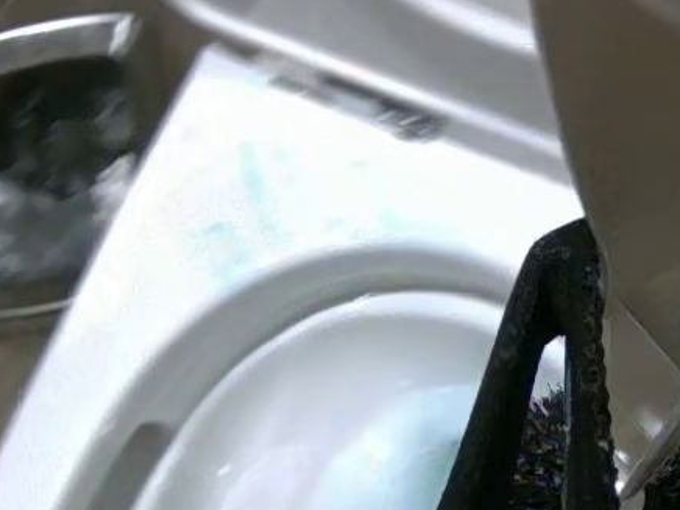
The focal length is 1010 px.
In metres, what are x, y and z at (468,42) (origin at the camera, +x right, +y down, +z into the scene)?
(0.055, -0.090, 0.430)

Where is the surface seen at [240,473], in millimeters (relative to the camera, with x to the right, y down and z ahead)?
(-56, 129, 614)

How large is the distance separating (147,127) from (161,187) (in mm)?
207

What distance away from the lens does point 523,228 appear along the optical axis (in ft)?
1.618

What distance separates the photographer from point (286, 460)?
625 mm

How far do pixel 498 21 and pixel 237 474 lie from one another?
0.330 metres

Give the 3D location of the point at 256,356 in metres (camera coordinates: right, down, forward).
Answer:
(-0.044, 0.058, 0.591)

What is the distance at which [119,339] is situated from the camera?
1.788 feet

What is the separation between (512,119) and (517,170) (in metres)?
0.047

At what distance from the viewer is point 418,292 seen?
561 mm

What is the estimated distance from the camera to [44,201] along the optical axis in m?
0.820

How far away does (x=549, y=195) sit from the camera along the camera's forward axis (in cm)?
49.3

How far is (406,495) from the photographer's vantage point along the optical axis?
2.141 feet

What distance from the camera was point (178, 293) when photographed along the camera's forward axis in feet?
1.784

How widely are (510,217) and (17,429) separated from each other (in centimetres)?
26.8

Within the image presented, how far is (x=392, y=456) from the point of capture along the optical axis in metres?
0.647
